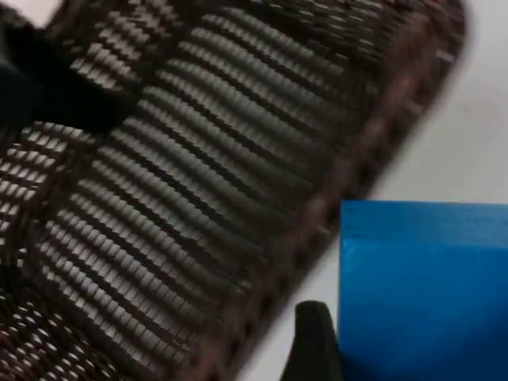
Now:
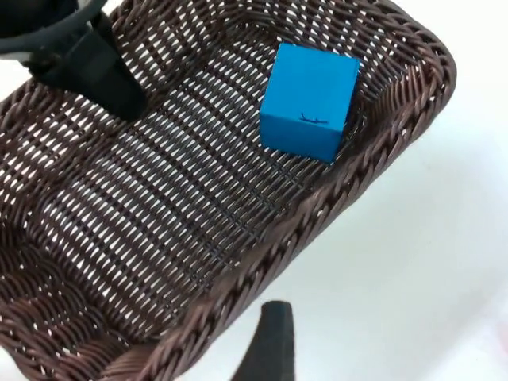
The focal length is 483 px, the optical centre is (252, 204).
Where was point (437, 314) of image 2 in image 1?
hidden
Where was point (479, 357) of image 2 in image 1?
out of view
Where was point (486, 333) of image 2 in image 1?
out of view
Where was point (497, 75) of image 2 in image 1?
out of view
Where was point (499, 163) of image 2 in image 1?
out of view
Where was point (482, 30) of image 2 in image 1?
out of view
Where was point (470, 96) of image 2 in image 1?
out of view
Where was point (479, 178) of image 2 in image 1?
out of view
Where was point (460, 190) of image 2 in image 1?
out of view
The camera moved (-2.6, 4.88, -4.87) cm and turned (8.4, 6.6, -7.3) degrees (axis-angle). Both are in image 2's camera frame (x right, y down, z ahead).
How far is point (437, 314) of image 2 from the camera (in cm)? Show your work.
Match in image 1: hidden, so can't triangulate
Depth ~ 42.3 cm
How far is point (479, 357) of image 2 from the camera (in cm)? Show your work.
Match in image 1: out of view, so can't triangulate
Depth ~ 40.7 cm
